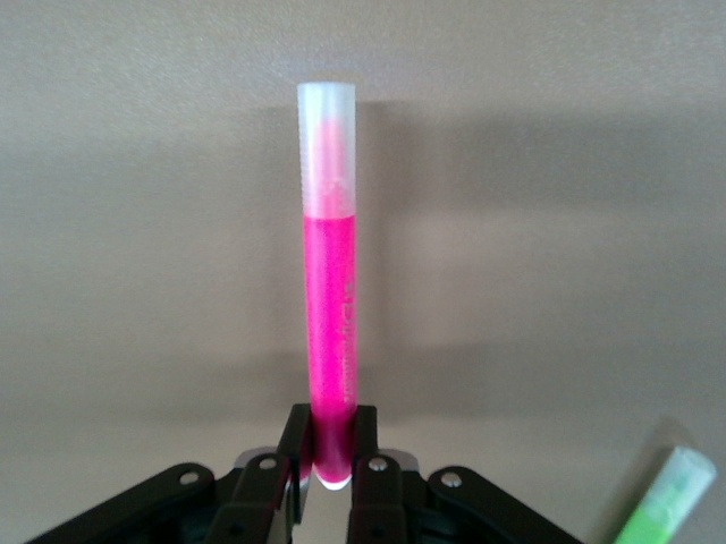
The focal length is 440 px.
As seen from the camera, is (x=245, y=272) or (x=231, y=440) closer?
(x=245, y=272)

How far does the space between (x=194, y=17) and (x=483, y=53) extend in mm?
95

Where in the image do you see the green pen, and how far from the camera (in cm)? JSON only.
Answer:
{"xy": [670, 499], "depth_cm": 19.1}

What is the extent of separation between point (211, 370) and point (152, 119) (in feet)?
0.335

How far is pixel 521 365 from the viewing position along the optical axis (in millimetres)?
179

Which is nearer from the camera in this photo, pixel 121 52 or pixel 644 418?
pixel 121 52

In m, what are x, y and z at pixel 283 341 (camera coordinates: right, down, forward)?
(-0.034, 0.028, 0.181)

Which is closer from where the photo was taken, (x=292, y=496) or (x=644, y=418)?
(x=292, y=496)

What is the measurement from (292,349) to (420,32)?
0.126m

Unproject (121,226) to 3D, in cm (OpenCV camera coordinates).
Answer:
(-9.4, -1.8, 16.7)

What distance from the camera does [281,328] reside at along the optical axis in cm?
17.9

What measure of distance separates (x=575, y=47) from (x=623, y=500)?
195 mm

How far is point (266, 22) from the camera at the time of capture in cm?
14.1

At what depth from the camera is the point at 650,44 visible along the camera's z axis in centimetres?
13.7

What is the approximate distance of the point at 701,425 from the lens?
7.27 inches

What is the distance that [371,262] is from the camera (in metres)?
0.167

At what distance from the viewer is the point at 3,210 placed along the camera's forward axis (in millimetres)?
168

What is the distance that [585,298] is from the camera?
0.550 feet
